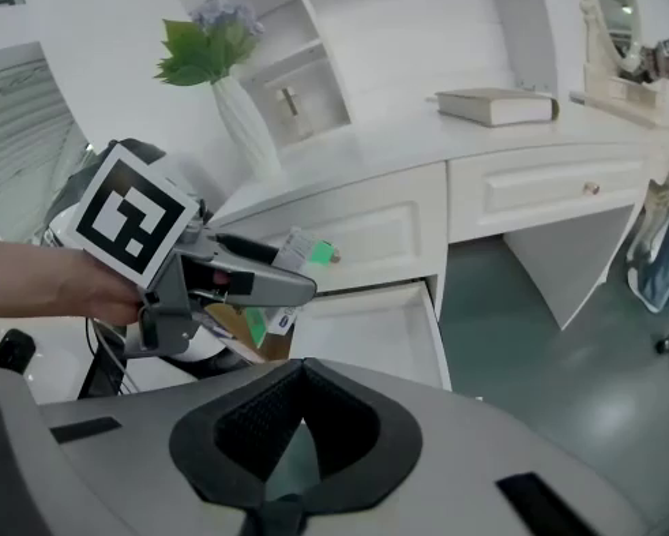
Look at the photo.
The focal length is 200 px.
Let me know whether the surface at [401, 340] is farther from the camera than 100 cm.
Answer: no
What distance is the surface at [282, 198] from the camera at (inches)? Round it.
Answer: 12 in
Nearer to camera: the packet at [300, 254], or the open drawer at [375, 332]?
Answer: the packet
